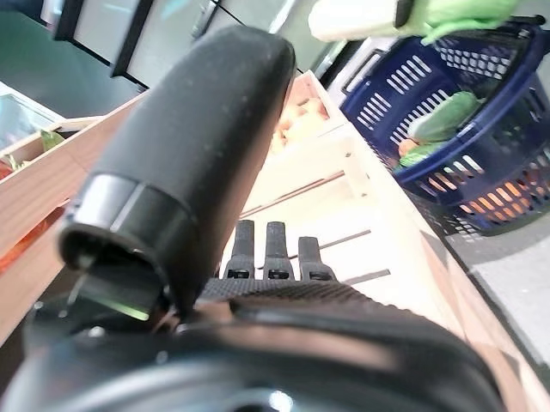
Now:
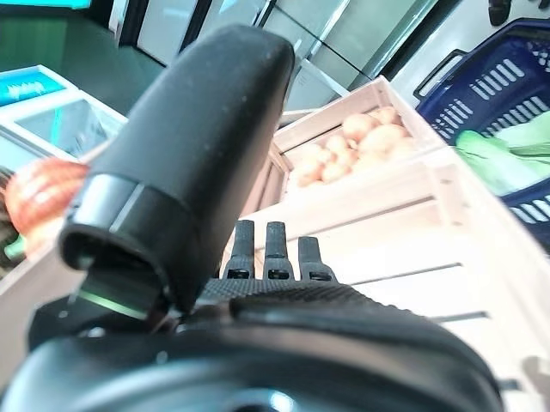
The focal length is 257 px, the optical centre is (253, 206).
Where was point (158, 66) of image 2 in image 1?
[98, 62]
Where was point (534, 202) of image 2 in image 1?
[436, 175]
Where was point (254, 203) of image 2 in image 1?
hidden
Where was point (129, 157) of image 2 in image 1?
on the gripper
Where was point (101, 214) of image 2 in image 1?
on the gripper
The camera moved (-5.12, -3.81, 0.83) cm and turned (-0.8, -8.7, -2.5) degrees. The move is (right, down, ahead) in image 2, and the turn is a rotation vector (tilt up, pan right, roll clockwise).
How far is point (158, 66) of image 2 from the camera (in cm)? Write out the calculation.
Match in image 1: (98, 62)
Lens distortion: small
Without the rotation = (98, 62) rotated by (0.8, 8.7, 2.5) degrees = (152, 63)
Disparity in x = 152 - 158 = -6 px, too small to triangulate
Depth: about 210.6 cm
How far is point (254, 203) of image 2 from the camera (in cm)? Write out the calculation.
Match in image 1: hidden, so can't triangulate
Depth: about 58.8 cm
